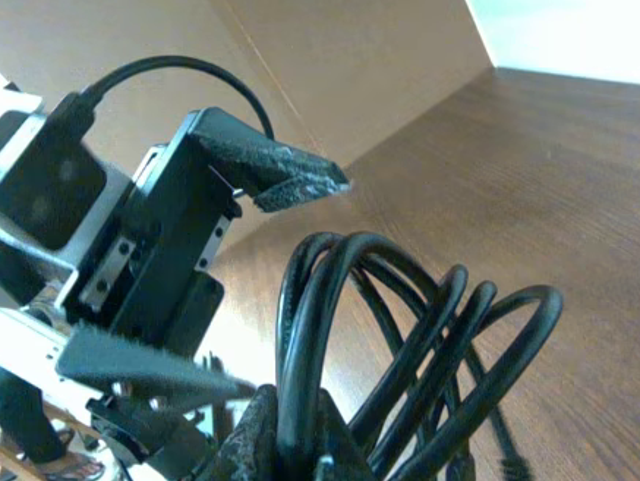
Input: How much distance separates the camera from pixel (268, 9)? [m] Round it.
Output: Looks like 0.89 m.
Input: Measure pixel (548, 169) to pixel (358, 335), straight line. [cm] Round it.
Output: The distance is about 35 cm.
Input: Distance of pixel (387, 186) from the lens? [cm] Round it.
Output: I'd estimate 88 cm.
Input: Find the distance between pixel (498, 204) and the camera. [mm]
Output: 663 mm or so.
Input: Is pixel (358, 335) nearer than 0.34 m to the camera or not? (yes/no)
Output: No.
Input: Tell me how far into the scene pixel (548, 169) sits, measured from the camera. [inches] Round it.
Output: Around 26 in.
